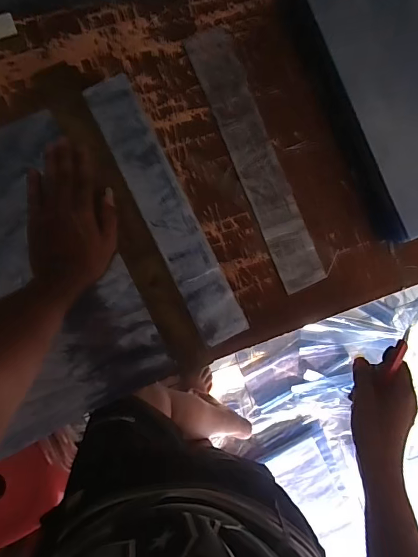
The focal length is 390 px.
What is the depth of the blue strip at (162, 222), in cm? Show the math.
Endpoints: (103, 81), (228, 338)
True span: about 38.5 cm
Span in pixels = sqrt((228 - 103)^2 + (338 - 81)^2) = 286 px
Depth = focal length * true span / span in pixels = 390 * 38.5 / 286 = 52.5 cm
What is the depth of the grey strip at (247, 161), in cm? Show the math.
Endpoints: (203, 32), (308, 287)
True span: about 38.5 cm
Span in pixels = sqrt((308 - 203)^2 + (287 - 32)^2) = 276 px
Depth = focal length * true span / span in pixels = 390 * 38.5 / 276 = 54.4 cm
